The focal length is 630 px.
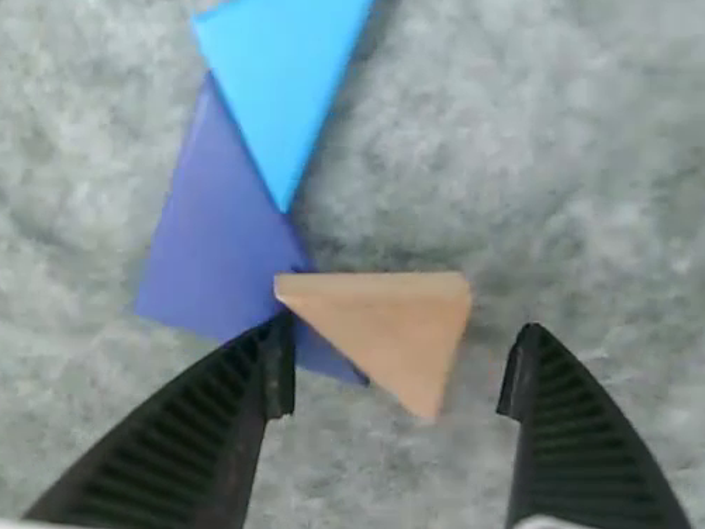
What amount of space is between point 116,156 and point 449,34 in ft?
0.20

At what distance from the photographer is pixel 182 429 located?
95mm

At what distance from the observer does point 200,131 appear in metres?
0.11

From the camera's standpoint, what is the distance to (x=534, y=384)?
0.11 metres

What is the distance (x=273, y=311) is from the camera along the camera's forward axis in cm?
12.3

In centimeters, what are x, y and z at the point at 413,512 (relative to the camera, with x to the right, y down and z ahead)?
(1.4, 5.9, 15.3)

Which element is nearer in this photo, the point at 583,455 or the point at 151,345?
the point at 583,455

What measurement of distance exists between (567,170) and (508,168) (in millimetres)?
11

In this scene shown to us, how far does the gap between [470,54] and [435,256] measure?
38 mm

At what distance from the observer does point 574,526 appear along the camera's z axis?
8.0 centimetres

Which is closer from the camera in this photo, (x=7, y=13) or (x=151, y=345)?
(x=7, y=13)

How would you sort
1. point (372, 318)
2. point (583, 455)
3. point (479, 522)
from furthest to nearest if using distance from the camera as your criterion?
point (479, 522)
point (372, 318)
point (583, 455)

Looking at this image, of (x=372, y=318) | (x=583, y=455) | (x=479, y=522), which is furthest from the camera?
(x=479, y=522)

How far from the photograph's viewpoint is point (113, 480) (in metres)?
0.09

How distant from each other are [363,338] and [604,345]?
0.05 meters

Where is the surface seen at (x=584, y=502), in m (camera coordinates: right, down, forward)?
(0.030, 0.031, 0.084)

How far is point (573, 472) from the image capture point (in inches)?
3.51

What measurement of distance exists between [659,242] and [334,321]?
63mm

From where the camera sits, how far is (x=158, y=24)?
101 mm

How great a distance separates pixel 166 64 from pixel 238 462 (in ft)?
0.21

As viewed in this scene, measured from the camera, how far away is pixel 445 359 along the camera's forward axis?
0.393 ft

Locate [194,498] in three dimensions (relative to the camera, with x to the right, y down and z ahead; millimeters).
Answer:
(-21, 31, 84)

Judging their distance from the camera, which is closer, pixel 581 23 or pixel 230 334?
pixel 581 23
